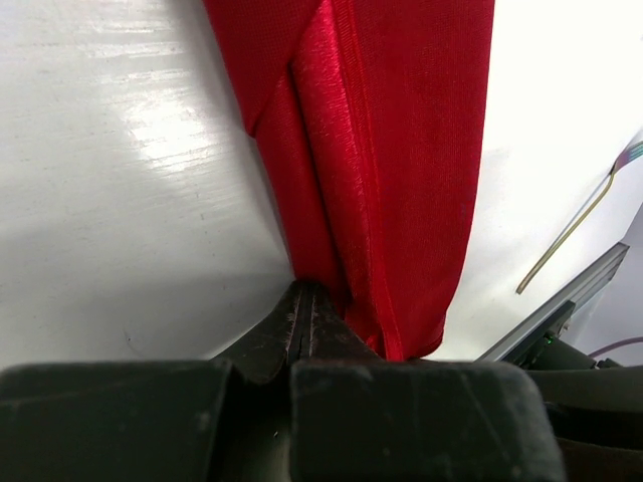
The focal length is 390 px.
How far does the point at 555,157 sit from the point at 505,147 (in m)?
0.078

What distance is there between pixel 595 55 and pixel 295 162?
22.3 cm

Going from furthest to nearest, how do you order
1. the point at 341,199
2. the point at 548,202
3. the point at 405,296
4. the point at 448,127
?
1. the point at 548,202
2. the point at 405,296
3. the point at 448,127
4. the point at 341,199

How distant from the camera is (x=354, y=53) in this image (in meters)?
0.110

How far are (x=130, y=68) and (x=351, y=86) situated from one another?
5.8 cm

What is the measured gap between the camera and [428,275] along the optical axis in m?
0.175

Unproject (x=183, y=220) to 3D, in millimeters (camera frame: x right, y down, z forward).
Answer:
(-38, -7, 106)

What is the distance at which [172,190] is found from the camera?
0.100 meters

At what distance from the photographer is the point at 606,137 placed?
0.311m

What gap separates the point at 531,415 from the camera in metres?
0.031

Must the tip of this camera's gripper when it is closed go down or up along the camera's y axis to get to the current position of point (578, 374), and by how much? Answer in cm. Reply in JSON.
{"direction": "down", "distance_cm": 3.3}

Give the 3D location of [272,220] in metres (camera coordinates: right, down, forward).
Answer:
(-0.017, -0.008, 0.127)

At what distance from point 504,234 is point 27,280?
0.847 ft

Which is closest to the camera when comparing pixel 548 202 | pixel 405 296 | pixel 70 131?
pixel 70 131

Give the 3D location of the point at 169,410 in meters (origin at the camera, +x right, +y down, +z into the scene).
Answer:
(-0.012, 0.013, 0.031)

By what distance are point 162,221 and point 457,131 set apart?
0.105m

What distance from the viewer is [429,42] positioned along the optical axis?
0.121 meters

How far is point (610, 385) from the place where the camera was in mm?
136

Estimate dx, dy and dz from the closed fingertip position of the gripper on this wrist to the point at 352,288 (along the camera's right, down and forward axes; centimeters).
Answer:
(1.6, -0.1, -0.7)

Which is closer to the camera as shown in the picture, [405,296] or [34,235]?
[34,235]

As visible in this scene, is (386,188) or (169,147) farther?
(386,188)

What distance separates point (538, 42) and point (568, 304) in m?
0.418

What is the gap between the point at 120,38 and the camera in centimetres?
7.8

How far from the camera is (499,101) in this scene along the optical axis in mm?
183

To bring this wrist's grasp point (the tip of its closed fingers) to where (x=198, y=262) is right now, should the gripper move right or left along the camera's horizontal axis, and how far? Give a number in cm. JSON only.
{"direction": "left", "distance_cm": 3.1}

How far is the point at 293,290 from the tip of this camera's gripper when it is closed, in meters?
0.018

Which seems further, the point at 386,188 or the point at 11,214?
the point at 386,188
